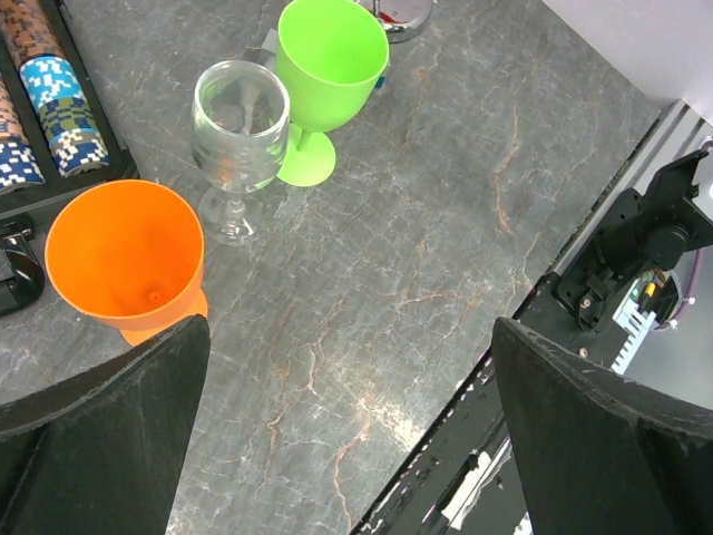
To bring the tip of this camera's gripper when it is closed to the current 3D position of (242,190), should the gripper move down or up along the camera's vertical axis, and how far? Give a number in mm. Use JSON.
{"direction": "up", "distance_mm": 76}

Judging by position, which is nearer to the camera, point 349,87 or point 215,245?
point 349,87

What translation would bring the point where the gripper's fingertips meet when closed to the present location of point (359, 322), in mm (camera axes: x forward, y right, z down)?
(316, 4, 34)

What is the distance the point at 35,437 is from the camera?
0.07 meters

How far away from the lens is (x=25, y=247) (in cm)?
37.5

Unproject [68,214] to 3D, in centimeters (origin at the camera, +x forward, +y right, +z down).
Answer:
(27.0, -16.2, -3.0)

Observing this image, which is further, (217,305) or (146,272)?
(217,305)

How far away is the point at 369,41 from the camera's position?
1.235ft

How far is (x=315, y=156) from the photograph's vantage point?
505 millimetres

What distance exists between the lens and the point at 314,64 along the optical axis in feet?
1.33

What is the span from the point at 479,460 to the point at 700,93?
1.998ft

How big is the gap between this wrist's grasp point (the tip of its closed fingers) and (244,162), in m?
0.20

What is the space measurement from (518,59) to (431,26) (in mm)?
125

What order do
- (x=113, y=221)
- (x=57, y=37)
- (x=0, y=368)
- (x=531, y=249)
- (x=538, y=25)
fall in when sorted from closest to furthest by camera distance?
(x=113, y=221) < (x=0, y=368) < (x=57, y=37) < (x=531, y=249) < (x=538, y=25)

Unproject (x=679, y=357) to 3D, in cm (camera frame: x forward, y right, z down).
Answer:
(55.0, 37.3, 10.4)

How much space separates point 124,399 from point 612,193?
64.1 centimetres

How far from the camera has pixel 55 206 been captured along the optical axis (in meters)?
0.38

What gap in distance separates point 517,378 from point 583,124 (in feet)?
1.98

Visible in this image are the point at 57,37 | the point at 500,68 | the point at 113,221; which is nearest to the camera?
the point at 113,221

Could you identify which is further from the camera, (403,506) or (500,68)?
(500,68)

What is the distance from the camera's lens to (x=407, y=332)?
475mm

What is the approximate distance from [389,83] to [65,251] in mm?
412

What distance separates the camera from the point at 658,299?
0.57 meters

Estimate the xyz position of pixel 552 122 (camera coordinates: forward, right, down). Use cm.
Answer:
(61.4, 25.0, -18.6)

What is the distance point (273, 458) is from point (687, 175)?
45.1cm

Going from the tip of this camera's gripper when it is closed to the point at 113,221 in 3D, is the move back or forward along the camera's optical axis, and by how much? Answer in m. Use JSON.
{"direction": "forward", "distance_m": 0.155}

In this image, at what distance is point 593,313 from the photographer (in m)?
0.52
